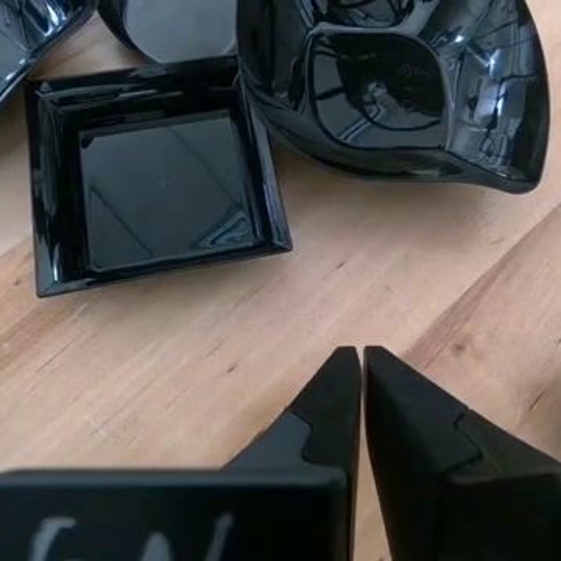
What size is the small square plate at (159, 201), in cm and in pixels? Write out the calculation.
Real span ≈ 6.3 cm
Opposite edges: (33, 190), (268, 146)
Apparent span = √((268 − 33)² + (190 − 146)²) = 239 px
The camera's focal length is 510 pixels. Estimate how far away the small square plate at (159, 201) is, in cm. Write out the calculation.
Distance = focal length × real span / apparent span = 510 × 6.3 / 239 = 13.4 cm
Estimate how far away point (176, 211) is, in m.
0.143
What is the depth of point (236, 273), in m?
0.141
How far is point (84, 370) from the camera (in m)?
0.131
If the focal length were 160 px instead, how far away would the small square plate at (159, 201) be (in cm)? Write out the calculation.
Distance = focal length × real span / apparent span = 160 × 6.3 / 239 = 4.2 cm
